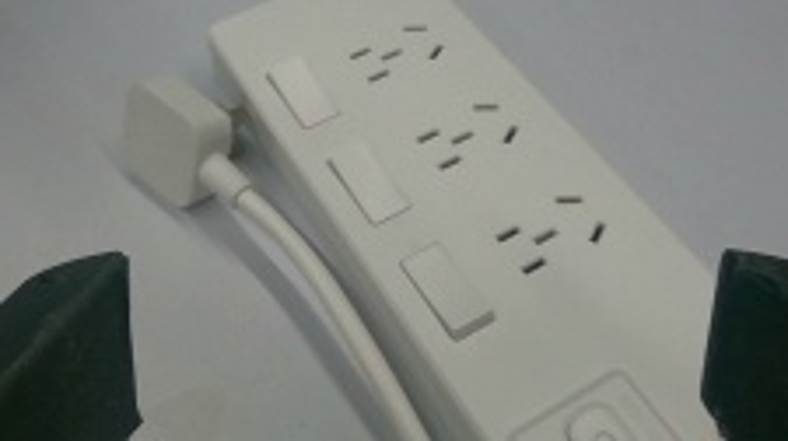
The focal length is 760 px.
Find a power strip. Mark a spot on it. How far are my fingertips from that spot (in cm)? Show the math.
Where the fingertips would meet: pixel (408, 305), depth ≈ 11.2 cm
Power strip: pixel (527, 288), depth ≈ 21.6 cm
Forward = object depth - fingertip depth = 21.6 - 11.2 = 10.4 cm
Right of the fingertips ≈ 4.2 cm
Down from the fingertips ≈ 0.3 cm
Distance = √(forward² + right² + down²) = √(10.4² + 4.2² + 0.3²) = 11.2 cm
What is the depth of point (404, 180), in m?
0.24
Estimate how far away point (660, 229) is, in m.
0.23
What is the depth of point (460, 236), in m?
0.23
